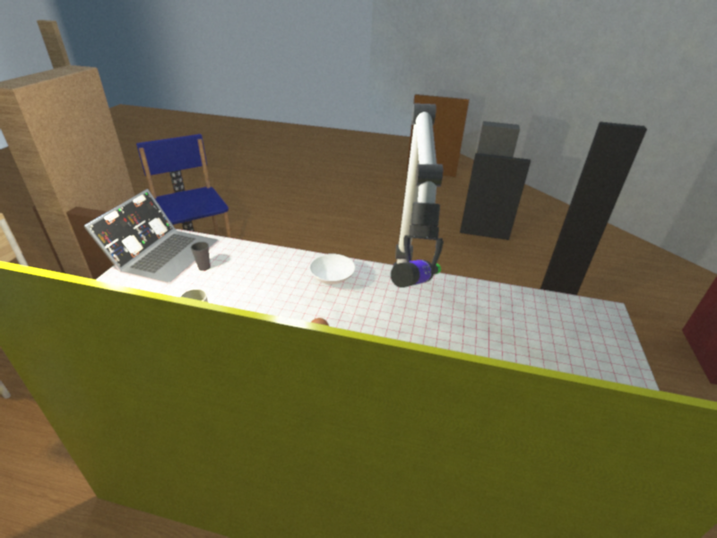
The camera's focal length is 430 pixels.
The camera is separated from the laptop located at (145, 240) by 1.72 m.
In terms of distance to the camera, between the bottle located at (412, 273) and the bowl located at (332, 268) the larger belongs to the bowl.
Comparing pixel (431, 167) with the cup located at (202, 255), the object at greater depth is the cup located at (202, 255).
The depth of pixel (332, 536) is 1.46 m.
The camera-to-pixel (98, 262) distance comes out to 2.44 m.
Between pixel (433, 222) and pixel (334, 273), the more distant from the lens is pixel (334, 273).
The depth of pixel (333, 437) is 1.12 m.
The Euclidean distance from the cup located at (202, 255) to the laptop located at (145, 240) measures 0.31 m.
